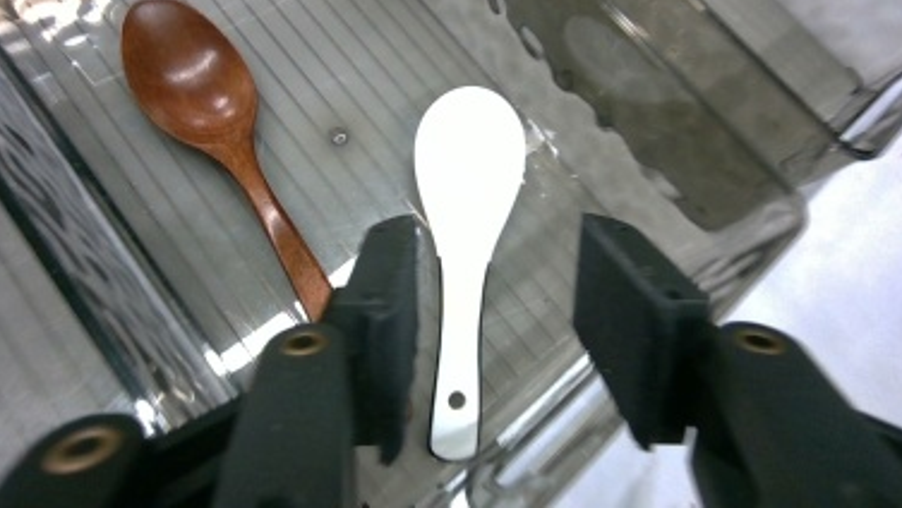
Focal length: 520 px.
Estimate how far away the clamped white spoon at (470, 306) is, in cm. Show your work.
Physical size ≈ 13.5 cm
Edges: (470, 87), (470, 456)
Size in pixels = 456 − 87 = 369 px
Distance from the camera = focal length × physical size / size in pixels = 520 × 13.5 / 369 = 19.0 cm
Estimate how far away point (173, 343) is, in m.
0.175
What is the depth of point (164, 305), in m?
0.177
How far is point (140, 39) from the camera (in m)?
0.185
